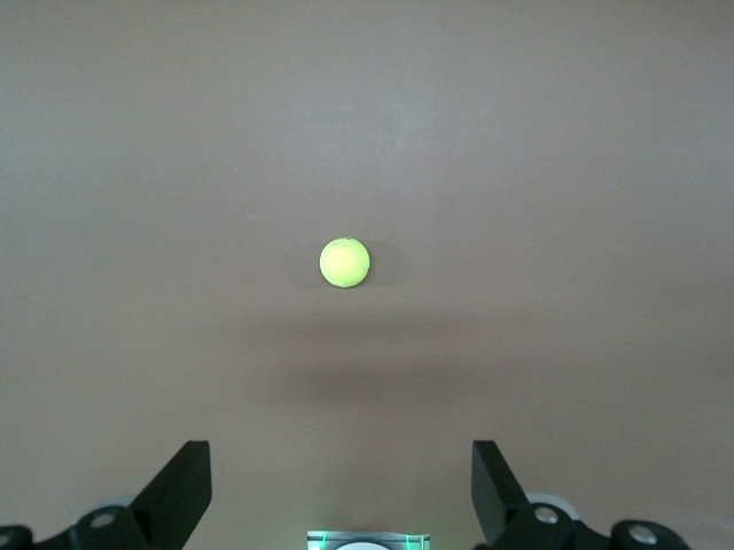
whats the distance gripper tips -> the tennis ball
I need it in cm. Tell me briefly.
Distance from the claw tips to the tennis ball is estimated at 41.6 cm.

